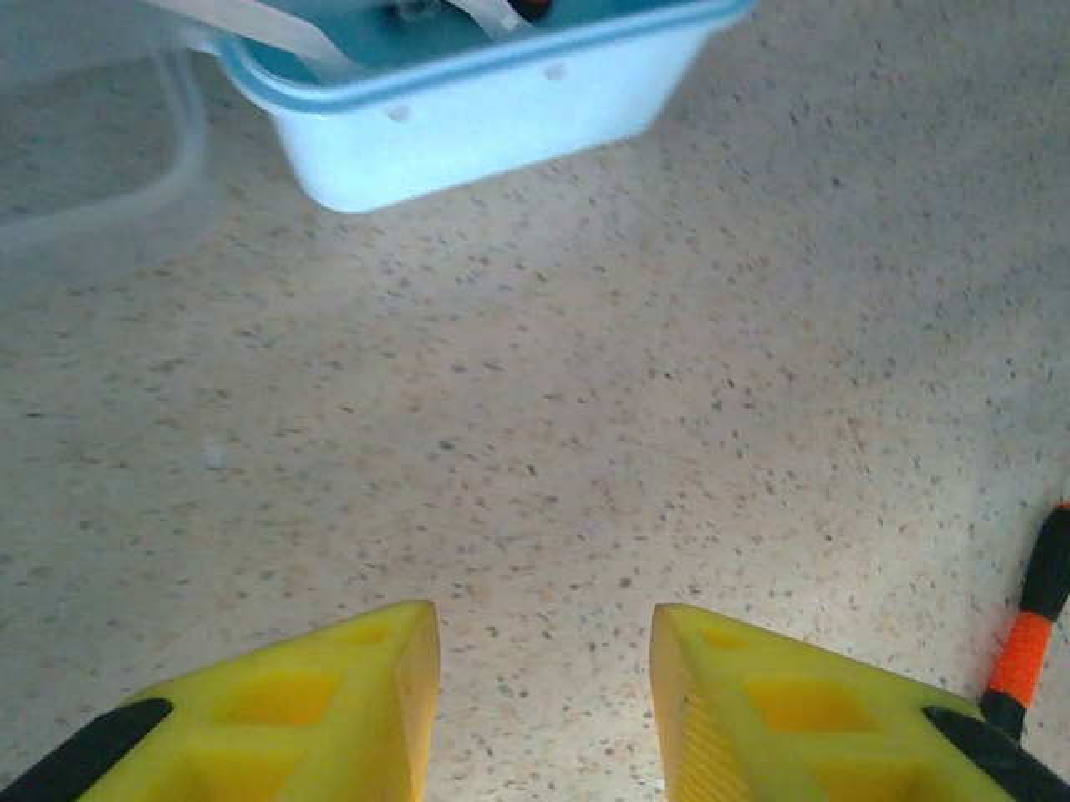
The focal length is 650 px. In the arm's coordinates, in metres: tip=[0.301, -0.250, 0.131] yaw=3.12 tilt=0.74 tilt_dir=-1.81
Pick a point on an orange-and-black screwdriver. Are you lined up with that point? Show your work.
Orange-and-black screwdriver: pixel (1045, 588)
Where the gripper would land if lowered straight down: (471, 596)
Error right in the image ≈ 0.203 m
Error up in the image ≈ 0.002 m
Image right, in the arm's axes = (cos(yaw), sin(yaw)) = (cos(3.12), sin(3.12)) = (-1.000, 0.022)
Image up, in the arm's axes = (-sin(yaw), cos(yaw)) = (-0.022, -1.000)
Move = error right × image right + error up × image up = 0.203 × (-1.000, 0.022) + 0.002 × (-0.022, -1.000) = (-0.203, 0.002) m
Target = tip + move = (0.301, -0.250) + (-0.203, 0.002) = (0.098, -0.248) m
Length of the move = √((-0.203)² + 0.002²) = 0.203 m
Lined up (within 0.02 m)? 0.203 ≥ 0.02, so no
